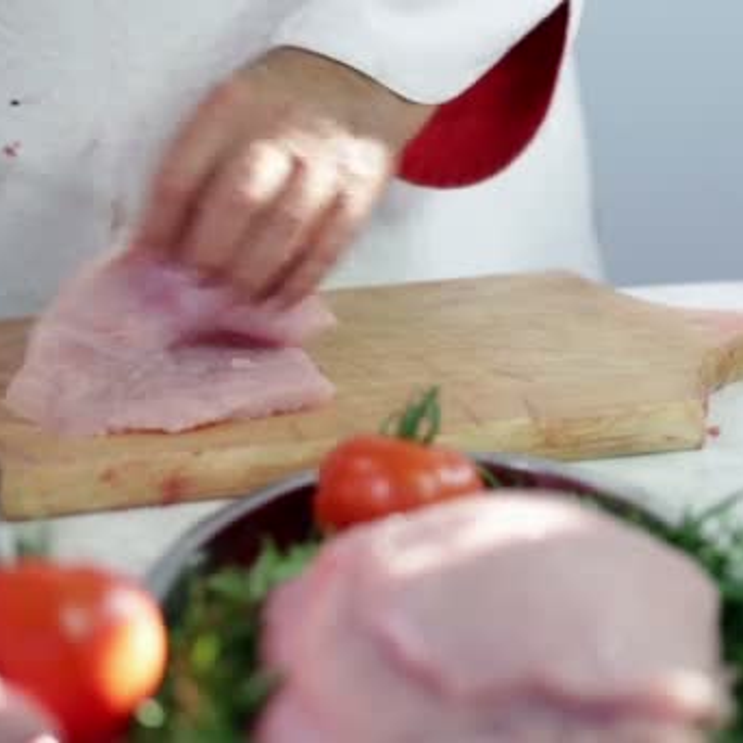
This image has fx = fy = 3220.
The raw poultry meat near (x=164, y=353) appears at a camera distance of 172 cm.
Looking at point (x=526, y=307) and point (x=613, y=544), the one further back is point (x=526, y=307).
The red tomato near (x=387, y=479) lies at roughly 139 cm from the camera.
